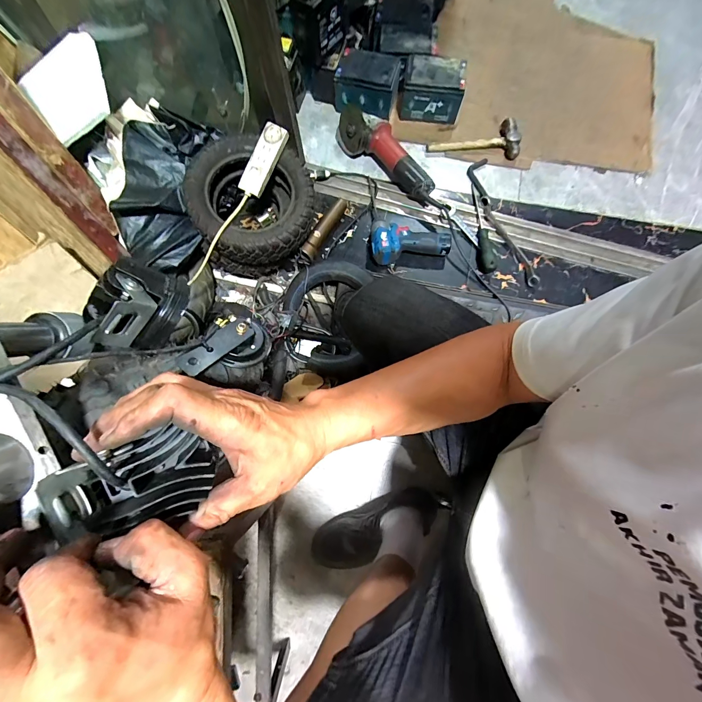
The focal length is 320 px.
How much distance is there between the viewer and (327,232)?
792mm

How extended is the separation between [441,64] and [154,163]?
28.49 inches

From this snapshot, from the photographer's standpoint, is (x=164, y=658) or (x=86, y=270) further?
(x=86, y=270)

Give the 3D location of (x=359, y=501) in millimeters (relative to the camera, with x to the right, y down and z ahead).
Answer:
(19, 356, 759)

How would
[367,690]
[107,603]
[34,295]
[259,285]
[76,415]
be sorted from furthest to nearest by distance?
1. [259,285]
2. [34,295]
3. [367,690]
4. [76,415]
5. [107,603]

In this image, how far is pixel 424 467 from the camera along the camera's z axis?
767 mm

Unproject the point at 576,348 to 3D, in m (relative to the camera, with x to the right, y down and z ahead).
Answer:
(0.196, -0.002, 0.278)

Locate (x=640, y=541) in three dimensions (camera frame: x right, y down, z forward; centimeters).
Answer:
(17.5, 11.6, 19.5)

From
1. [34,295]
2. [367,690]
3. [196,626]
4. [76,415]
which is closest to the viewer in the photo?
[196,626]

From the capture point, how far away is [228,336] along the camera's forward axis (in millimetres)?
337

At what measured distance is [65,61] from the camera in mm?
619

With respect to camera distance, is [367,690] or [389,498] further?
[389,498]

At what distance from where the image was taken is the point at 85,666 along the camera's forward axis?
139 millimetres

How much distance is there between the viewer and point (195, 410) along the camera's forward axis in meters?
0.216

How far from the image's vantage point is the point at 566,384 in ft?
0.958

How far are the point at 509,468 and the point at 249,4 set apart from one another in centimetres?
78.6

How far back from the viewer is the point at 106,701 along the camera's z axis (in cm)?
14.3

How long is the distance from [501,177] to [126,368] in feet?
3.189

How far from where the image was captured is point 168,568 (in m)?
0.185

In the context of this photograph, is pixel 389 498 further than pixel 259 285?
No

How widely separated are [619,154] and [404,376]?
994mm

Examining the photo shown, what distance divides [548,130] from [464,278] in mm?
482
